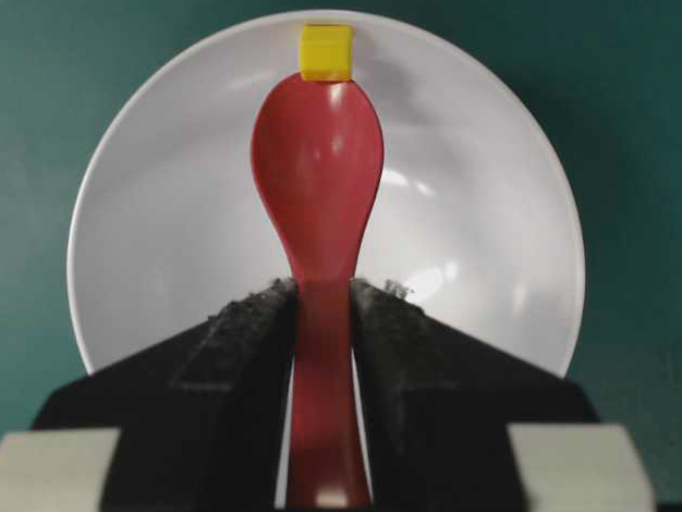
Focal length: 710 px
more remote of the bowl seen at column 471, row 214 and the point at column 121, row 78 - The point at column 121, row 78.
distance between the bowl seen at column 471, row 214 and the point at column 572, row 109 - 6.1 cm.
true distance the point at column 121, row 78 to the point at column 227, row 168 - 6.9 cm.
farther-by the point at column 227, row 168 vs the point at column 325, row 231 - 6.9 cm.
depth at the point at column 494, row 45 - 26.0 cm.
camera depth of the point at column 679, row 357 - 25.7 cm.
